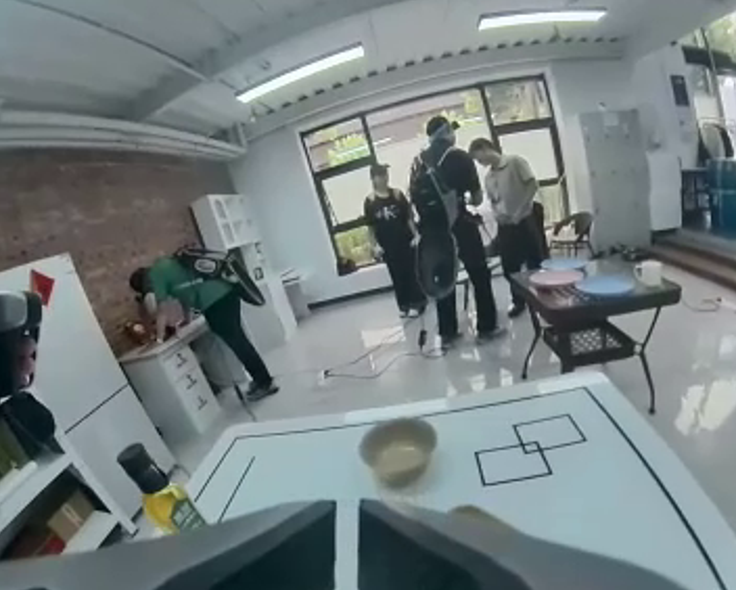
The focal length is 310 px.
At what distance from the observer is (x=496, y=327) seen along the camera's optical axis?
254.6 centimetres

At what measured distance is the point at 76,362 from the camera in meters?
1.225

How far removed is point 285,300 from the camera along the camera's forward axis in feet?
12.394

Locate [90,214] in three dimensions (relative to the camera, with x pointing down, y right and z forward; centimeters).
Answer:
(-73.7, -221.3, 202.8)

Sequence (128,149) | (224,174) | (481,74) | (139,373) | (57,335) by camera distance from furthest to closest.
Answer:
(224,174)
(481,74)
(128,149)
(139,373)
(57,335)

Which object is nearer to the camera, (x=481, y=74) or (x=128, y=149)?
(x=128, y=149)

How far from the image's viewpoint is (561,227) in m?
3.494

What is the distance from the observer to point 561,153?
3.806m

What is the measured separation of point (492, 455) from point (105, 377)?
1.912 meters

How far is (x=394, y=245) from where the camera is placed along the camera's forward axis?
3.217 metres

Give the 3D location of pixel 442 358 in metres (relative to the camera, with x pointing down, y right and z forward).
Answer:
(0.473, 0.566, 2.328)

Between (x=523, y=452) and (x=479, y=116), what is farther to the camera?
(x=479, y=116)

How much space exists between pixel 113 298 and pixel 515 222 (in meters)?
3.287

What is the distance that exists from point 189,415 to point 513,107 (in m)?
4.986

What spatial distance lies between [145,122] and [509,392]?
3714mm

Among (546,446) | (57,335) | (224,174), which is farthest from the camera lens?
(224,174)

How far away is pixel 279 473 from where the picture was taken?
47.1 cm

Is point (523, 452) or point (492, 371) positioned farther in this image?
point (492, 371)

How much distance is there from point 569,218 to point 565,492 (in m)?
3.939

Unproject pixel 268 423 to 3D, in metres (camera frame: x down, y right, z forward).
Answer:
(0.278, -0.216, 0.626)

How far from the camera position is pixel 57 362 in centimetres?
112.0

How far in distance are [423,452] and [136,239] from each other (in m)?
3.080

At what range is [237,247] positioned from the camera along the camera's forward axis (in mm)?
3746
